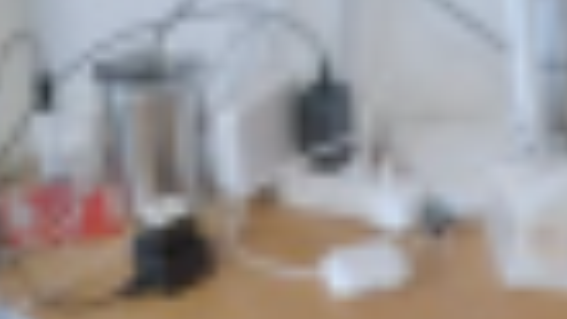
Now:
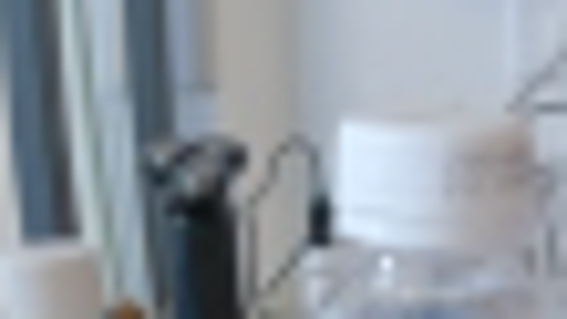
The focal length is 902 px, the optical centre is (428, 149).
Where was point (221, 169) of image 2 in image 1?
out of view
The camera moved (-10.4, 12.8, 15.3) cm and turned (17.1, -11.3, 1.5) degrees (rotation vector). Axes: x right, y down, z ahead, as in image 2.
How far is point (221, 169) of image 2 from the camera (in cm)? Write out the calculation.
In image 1: out of view, so can't triangulate
Depth by eye ≈ 42.9 cm
